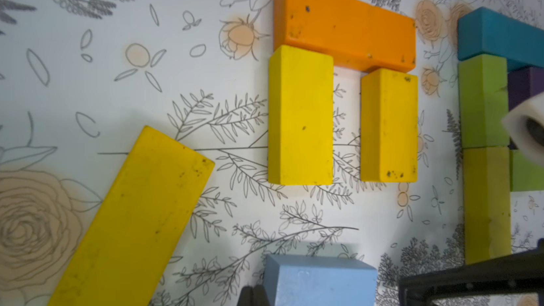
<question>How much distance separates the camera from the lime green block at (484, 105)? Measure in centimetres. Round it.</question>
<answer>Depth: 15 centimetres.</answer>
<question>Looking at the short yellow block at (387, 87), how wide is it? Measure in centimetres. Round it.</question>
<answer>3 centimetres or so.</answer>
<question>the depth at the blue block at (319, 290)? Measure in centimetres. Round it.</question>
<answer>The depth is 11 centimetres.</answer>
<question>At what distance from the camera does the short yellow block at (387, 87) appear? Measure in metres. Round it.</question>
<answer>It's about 0.12 metres away.</answer>
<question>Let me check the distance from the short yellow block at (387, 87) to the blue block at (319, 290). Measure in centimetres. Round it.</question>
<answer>About 11 centimetres apart.</answer>
